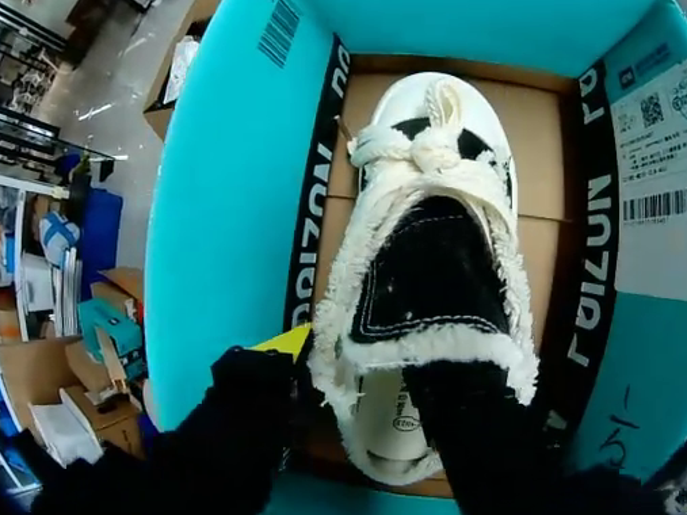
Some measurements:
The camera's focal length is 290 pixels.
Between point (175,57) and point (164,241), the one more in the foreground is point (164,241).
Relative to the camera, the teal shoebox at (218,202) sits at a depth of 100mm.
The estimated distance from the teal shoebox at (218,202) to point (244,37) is 69mm.
